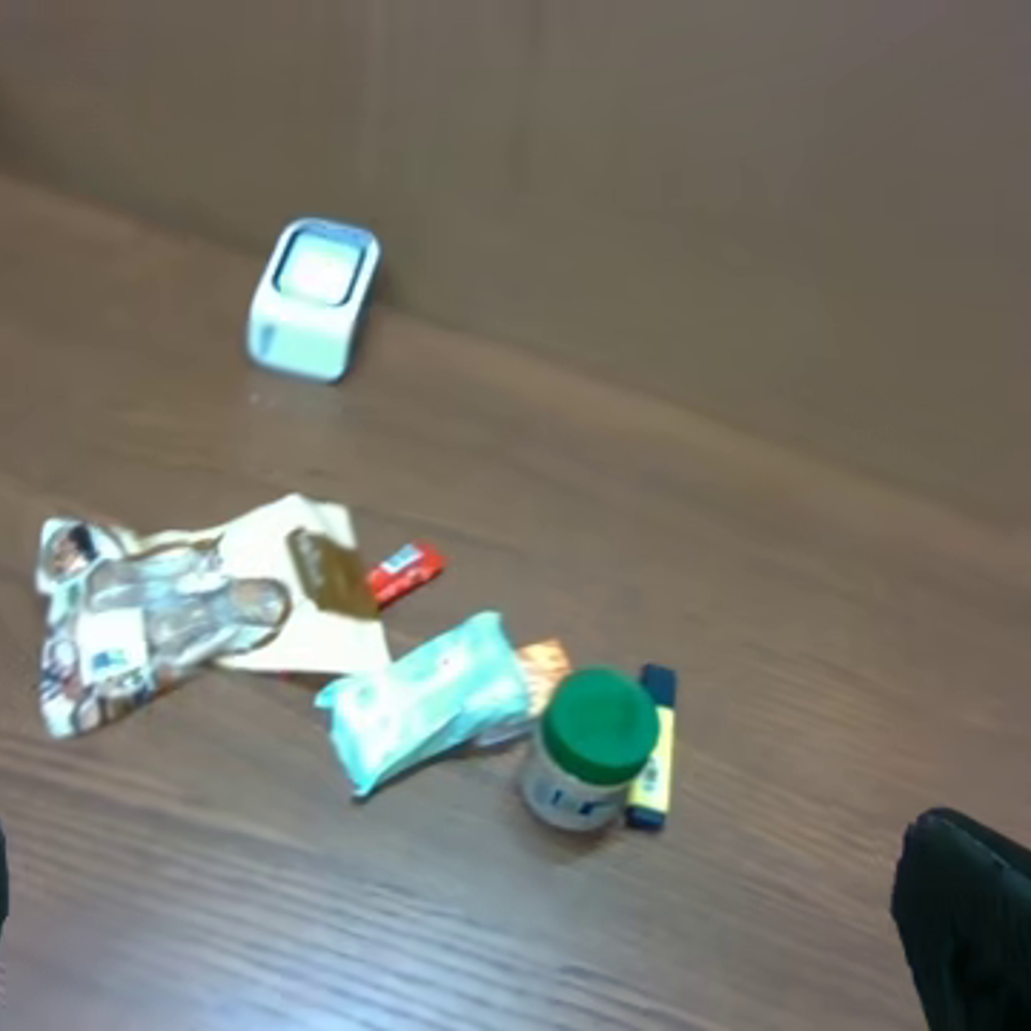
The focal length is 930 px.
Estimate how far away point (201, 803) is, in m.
0.54
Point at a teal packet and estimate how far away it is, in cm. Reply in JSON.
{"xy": [448, 697], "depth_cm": 57.7}
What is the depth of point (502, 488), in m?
0.77
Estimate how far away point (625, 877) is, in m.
0.55
